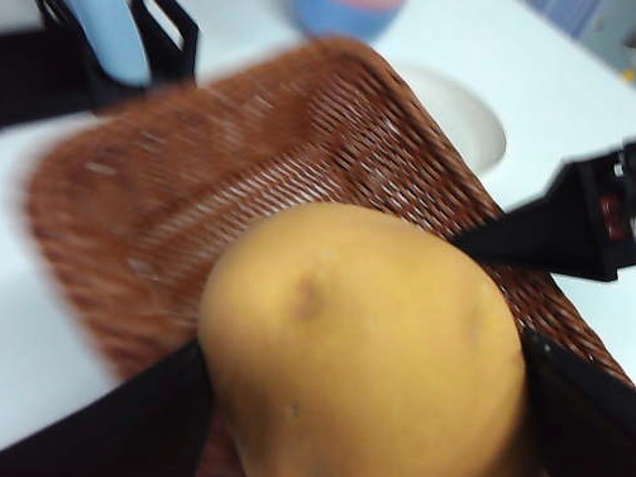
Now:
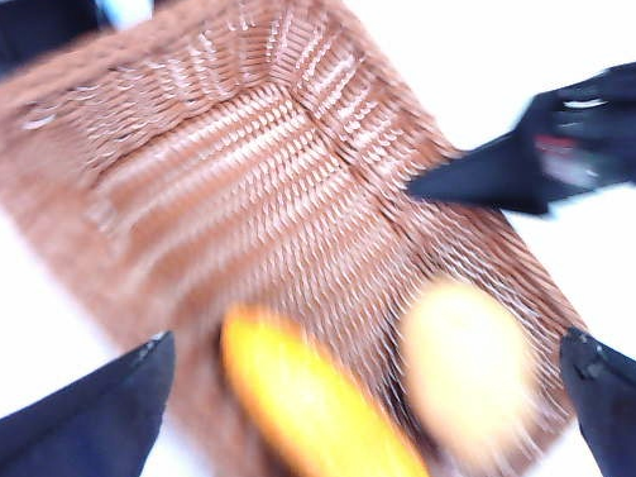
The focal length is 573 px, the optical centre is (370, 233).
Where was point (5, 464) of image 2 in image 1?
on the gripper
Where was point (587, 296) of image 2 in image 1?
hidden
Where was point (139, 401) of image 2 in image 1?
on the gripper
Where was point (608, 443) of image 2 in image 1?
on the gripper
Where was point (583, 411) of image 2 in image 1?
on the gripper
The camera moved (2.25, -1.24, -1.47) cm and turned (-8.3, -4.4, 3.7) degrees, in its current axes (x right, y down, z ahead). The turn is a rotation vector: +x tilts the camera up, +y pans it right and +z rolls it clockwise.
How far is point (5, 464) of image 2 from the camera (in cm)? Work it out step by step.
In image 1: it moves with the camera, so can't triangulate
Depth by eye ≈ 6.8 cm
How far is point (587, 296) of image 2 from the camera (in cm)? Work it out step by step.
In image 1: hidden, so can't triangulate
Depth by eye ≈ 45.8 cm
